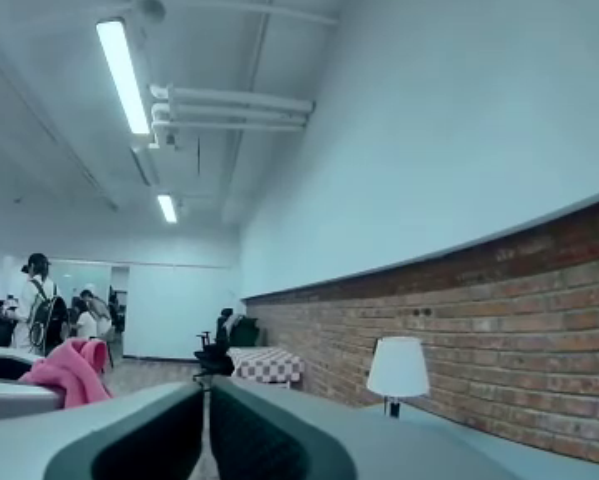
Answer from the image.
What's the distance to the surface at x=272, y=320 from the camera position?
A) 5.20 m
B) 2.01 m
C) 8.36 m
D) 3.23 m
D
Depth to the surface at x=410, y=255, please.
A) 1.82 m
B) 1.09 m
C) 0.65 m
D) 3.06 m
B
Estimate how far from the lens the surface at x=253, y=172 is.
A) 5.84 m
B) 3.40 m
B
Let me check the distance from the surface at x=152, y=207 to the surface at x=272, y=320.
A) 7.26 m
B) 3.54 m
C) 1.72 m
B
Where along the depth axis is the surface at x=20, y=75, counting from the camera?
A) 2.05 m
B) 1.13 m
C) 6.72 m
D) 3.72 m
B
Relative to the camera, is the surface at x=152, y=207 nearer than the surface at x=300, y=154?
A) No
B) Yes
A
